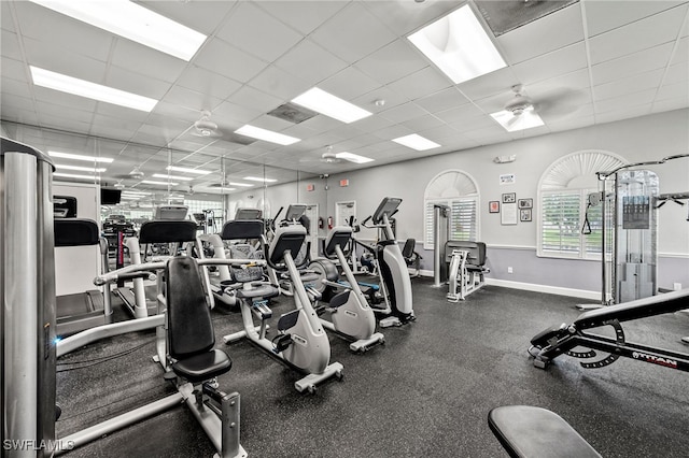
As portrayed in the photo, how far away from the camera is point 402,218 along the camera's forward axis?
24.3 feet

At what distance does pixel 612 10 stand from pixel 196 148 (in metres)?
6.99

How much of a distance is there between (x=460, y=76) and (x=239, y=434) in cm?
401

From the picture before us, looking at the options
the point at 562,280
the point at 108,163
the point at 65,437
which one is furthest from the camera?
the point at 108,163

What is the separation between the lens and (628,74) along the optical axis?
10.5ft

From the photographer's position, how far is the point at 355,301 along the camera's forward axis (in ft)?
9.78

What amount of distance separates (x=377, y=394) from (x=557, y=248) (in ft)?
16.1

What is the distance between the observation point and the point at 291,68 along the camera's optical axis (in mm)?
3088

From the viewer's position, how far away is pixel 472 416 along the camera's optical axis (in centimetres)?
190

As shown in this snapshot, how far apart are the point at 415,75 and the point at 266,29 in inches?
68.2

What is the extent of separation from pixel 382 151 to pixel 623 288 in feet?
15.9

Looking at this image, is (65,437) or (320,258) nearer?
(65,437)

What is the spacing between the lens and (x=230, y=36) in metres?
2.55

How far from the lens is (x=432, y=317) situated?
3939 millimetres

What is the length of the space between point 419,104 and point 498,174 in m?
2.87

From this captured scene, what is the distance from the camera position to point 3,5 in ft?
7.14

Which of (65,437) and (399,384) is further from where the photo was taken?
(399,384)

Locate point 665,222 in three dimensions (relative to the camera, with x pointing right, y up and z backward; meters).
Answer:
(4.94, 0.11, -4.22)

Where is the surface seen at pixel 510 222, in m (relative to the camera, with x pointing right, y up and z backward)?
(3.43, 0.14, -5.66)

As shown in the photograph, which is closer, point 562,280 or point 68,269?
point 68,269

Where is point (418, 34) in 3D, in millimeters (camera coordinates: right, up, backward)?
(692, 1824, -2576)

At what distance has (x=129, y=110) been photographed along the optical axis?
13.7 feet

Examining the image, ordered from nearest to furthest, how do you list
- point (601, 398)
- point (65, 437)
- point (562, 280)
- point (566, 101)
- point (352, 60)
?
point (65, 437)
point (601, 398)
point (352, 60)
point (566, 101)
point (562, 280)
